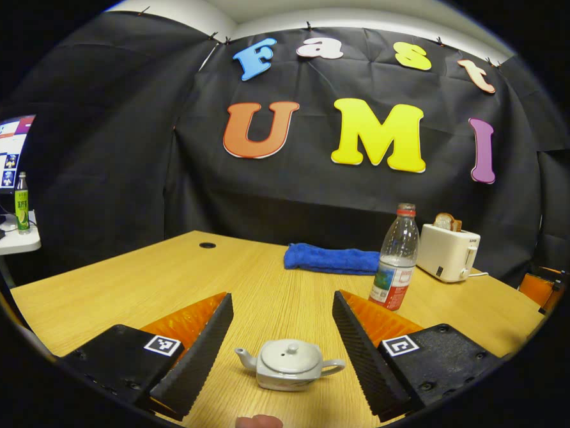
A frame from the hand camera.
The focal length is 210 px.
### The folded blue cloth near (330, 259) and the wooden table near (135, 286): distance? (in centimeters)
Close to 46.4 cm.

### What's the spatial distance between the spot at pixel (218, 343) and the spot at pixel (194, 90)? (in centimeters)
Straight line: 113.3 cm.

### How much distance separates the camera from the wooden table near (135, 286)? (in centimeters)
The camera is 26.8 cm from the wooden table near (135, 286).

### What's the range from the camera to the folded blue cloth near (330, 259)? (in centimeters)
About 51.6 cm.

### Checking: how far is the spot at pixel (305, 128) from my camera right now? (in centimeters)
Close to 68.0 cm.

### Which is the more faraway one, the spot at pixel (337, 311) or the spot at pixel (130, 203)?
That's the spot at pixel (130, 203).

